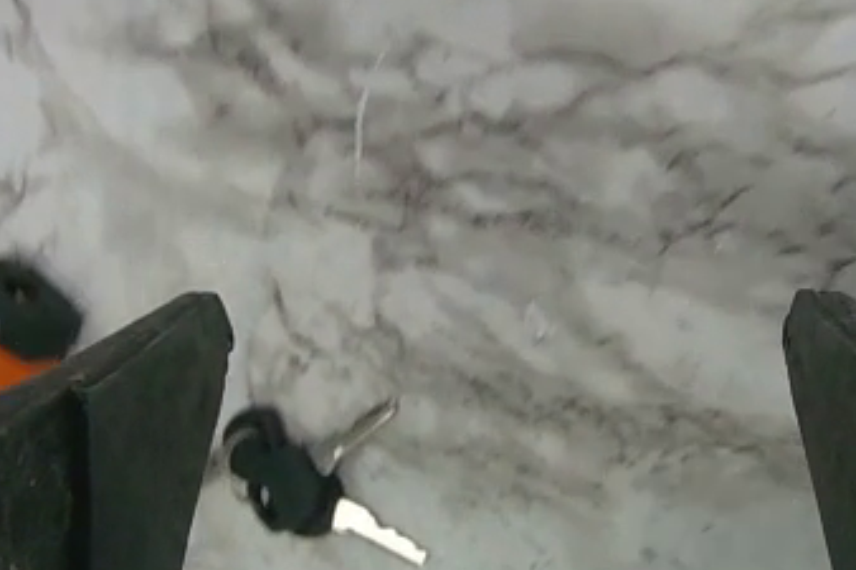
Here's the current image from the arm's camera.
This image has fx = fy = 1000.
Sweeping across the picture rightward, which of the orange padlock located at (21, 323) or the silver blade located at (353, 518) gets touched last?
1. the orange padlock
2. the silver blade
Answer:
2. the silver blade
If the orange padlock located at (21, 323) tows the silver blade located at (353, 518) behind it, which way is the pair heading in the image, right or left?
1. right
2. left
Answer:
2. left
